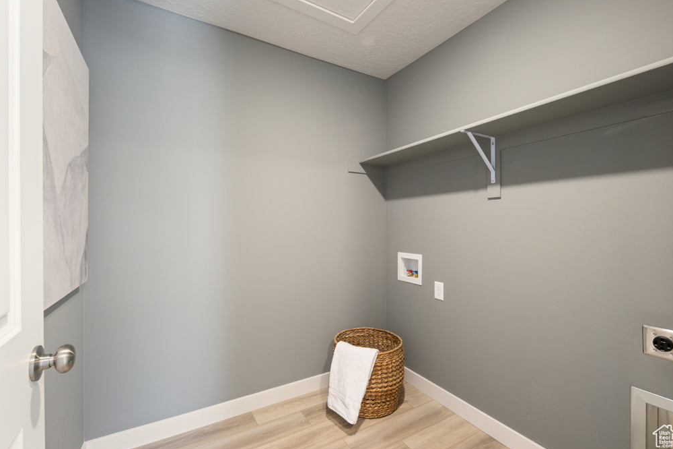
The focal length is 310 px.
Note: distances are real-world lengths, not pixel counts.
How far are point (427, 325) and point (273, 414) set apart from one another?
1172mm

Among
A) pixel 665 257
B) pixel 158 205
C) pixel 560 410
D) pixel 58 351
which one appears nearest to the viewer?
pixel 58 351

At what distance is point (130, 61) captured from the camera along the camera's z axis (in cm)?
170

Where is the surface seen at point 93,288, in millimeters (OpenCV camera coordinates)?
(-1254, 329, 1618)

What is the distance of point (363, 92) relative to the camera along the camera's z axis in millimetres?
2528

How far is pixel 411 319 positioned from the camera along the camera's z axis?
2339 millimetres

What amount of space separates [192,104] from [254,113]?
14.6 inches

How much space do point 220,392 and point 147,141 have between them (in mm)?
1554

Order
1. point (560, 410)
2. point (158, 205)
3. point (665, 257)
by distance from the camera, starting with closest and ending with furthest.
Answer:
1. point (665, 257)
2. point (560, 410)
3. point (158, 205)

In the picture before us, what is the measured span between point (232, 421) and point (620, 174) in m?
2.40

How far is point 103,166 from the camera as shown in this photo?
1.64 metres

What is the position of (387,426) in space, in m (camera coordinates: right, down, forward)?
(0.31, 1.21, 1.87)

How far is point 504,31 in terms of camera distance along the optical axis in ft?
5.62

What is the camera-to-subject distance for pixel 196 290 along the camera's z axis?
73.6 inches

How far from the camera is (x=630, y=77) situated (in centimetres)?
106

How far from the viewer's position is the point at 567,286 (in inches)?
57.5

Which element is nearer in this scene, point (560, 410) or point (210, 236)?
point (560, 410)

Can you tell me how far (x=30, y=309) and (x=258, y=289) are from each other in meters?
1.48

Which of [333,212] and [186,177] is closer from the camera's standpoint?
[186,177]

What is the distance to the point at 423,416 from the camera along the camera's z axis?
1.96 metres

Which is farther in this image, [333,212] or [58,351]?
[333,212]

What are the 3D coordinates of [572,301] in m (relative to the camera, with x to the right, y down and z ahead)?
(1.10, 0.35, 1.44)

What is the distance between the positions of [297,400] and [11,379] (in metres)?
1.90
